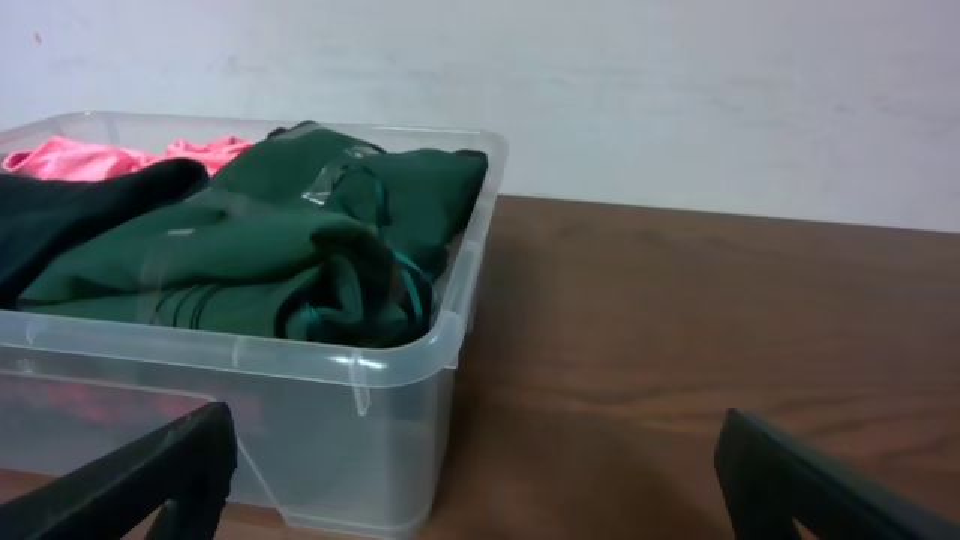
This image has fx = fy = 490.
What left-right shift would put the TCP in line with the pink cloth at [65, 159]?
286 millimeters left to line up with the pink cloth.
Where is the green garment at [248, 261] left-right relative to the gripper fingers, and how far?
80 millimeters left.
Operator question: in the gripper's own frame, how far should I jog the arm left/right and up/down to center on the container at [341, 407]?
To center the container at [341, 407] on the tool axis, the gripper moves 49 millimeters left and 49 millimeters down.
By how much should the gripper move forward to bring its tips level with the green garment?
The green garment is 82 millimeters ahead.
